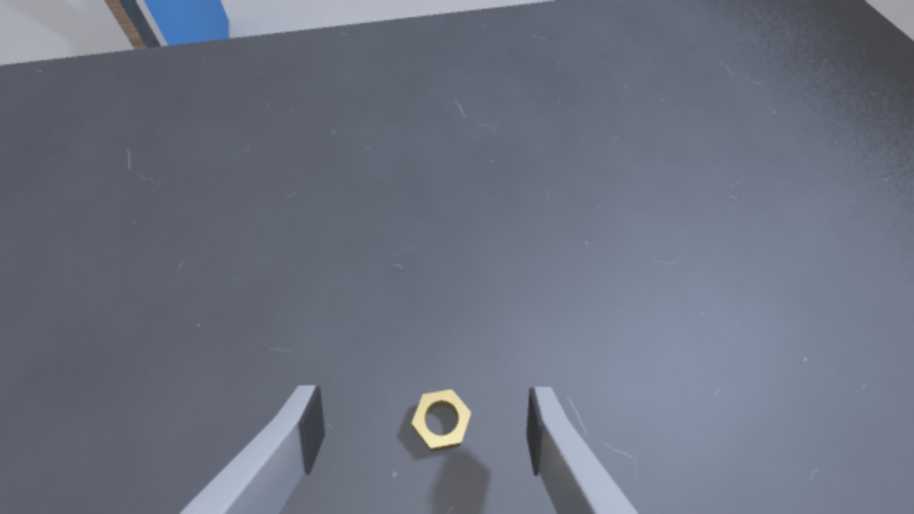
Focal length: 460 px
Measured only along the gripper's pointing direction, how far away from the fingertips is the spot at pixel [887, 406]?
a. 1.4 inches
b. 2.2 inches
a.
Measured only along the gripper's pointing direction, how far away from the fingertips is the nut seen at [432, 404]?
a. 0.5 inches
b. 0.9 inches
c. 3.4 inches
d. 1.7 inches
b.
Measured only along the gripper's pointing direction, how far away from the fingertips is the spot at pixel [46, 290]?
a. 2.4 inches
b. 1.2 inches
a.
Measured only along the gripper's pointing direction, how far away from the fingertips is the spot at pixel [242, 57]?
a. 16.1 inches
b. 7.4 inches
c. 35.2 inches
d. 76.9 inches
b.
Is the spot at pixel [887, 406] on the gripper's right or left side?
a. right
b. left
a.
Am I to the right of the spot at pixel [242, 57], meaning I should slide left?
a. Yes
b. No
a.
